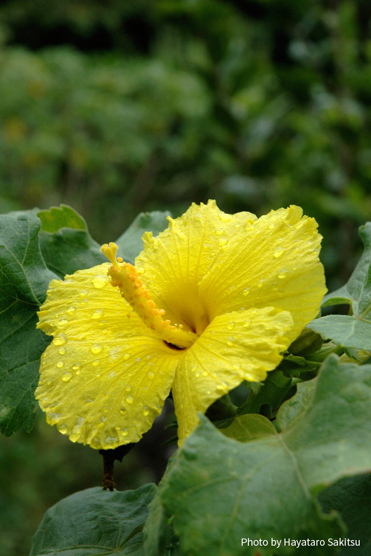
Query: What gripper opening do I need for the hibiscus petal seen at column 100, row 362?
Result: Something like 5.8 cm.
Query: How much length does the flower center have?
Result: That's around 4.5 cm.
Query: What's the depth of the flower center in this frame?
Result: Estimated at 28.2 cm.
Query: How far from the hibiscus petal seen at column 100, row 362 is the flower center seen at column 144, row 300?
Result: approx 2.6 cm
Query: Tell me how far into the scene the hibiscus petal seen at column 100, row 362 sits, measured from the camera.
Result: Approximately 27.3 cm.
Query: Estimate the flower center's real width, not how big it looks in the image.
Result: Probably around 0.7 cm.
